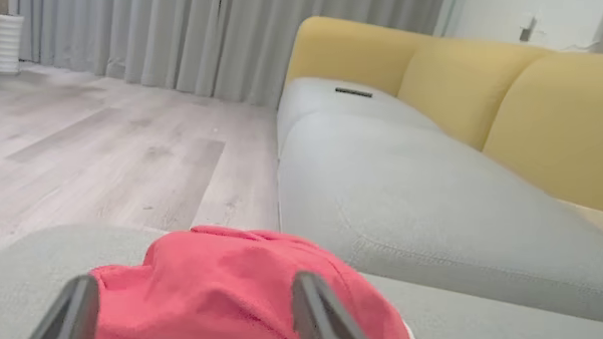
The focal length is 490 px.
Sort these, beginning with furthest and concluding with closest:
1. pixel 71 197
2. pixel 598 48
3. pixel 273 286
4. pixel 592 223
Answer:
pixel 598 48
pixel 71 197
pixel 592 223
pixel 273 286

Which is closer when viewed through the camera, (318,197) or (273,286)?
(273,286)

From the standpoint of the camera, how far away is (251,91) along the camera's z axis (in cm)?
385.8

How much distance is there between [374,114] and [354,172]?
73.9 cm

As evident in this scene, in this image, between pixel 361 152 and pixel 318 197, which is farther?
pixel 361 152

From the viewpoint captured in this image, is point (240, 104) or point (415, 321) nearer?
point (415, 321)

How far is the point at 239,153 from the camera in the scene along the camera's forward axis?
92.29 inches

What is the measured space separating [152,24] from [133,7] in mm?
178

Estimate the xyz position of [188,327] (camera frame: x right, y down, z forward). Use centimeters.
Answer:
(-5.0, 7.0, 20.9)

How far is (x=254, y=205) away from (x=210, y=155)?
0.558 meters

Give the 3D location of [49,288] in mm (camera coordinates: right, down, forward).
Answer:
(-194, 90, 345)

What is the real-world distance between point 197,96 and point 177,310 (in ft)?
11.797

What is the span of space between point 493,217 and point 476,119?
3.492 feet

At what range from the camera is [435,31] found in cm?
374.8

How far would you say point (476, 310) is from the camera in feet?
1.600

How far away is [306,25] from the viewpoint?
3014 mm

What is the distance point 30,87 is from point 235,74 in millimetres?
1520

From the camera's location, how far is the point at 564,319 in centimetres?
52.8

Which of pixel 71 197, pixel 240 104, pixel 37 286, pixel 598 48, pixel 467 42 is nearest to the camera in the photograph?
pixel 37 286

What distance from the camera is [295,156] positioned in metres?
1.373

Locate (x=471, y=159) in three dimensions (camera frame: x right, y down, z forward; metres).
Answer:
(0.413, -0.016, 1.359)

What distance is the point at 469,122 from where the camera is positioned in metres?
1.911

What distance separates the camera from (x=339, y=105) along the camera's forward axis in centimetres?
184.7
